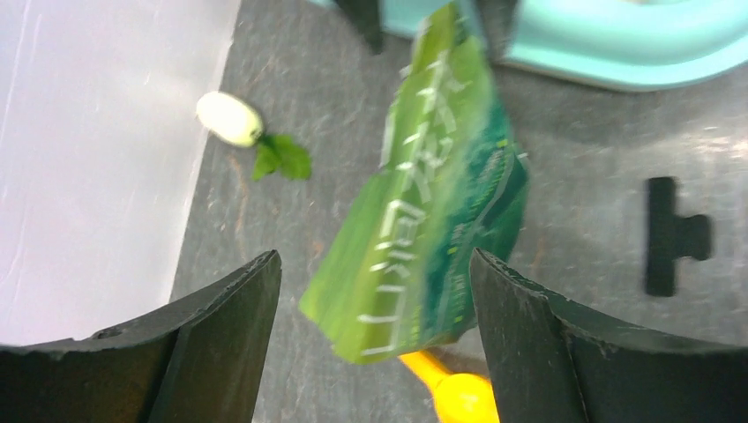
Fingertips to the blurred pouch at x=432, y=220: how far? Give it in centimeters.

Roughly 11 centimeters.

